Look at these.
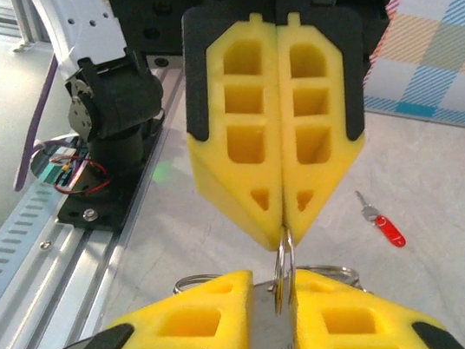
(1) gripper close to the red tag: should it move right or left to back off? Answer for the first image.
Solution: left
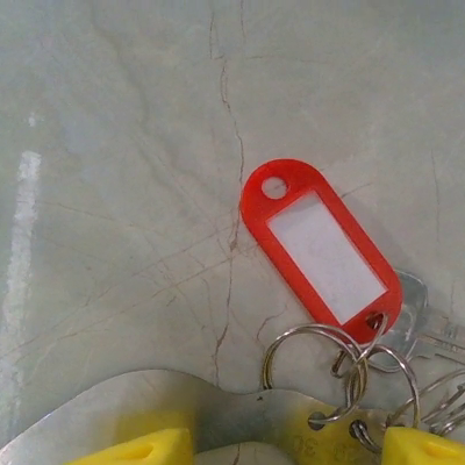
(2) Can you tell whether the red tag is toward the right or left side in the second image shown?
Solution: right
